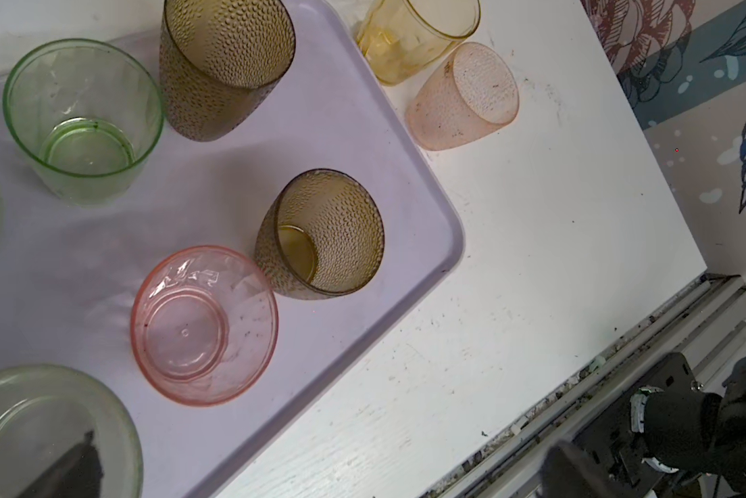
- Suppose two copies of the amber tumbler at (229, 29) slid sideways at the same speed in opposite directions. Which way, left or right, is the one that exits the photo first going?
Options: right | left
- left
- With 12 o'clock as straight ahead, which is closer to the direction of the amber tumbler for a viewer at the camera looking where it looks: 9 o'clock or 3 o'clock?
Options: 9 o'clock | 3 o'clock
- 9 o'clock
